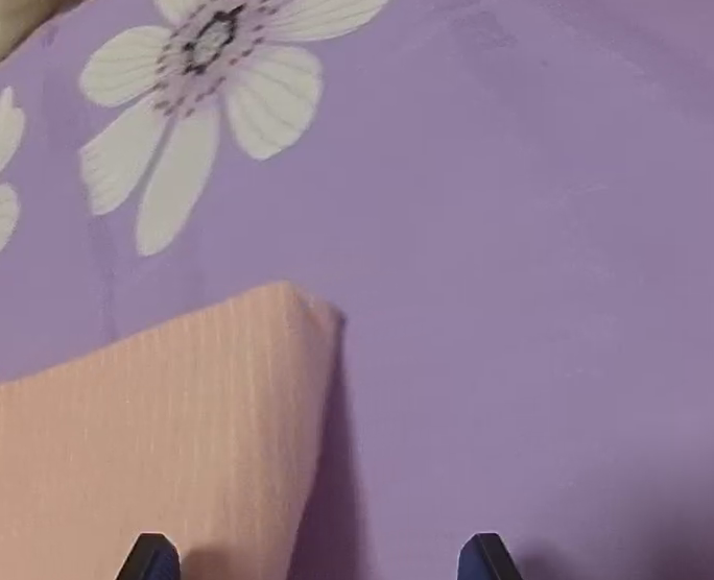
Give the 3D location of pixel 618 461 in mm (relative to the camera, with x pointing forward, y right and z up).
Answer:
(145, 64, -40)

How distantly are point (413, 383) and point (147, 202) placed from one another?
0.681ft

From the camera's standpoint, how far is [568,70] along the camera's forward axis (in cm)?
23.0

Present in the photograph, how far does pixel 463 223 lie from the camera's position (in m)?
0.213

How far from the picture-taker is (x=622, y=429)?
0.487 ft

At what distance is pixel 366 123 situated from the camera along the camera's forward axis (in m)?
0.266

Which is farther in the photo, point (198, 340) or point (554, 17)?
point (554, 17)

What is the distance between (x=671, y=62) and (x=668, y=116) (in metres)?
0.031

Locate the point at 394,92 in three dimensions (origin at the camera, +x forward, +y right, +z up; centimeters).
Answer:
(26.8, 1.6, 8.5)

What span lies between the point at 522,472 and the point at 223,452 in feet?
0.266

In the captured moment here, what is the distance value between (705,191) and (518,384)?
0.279ft

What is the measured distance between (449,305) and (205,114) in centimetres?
20.5

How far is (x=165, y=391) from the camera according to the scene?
19.1 centimetres

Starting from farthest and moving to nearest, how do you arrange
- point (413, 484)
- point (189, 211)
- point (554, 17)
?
point (189, 211), point (554, 17), point (413, 484)

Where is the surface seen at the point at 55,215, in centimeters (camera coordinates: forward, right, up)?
(38.4, -19.3, 5.3)

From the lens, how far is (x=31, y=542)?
16.5 centimetres

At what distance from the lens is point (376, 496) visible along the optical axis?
0.172 meters

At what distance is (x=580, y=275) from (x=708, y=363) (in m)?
0.047

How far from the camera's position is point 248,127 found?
0.308 meters

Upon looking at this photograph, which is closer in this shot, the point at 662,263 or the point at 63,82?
the point at 662,263

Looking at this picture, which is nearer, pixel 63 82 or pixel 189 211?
pixel 189 211

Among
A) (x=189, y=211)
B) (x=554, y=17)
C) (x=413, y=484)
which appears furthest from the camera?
(x=189, y=211)

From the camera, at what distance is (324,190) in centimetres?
25.8
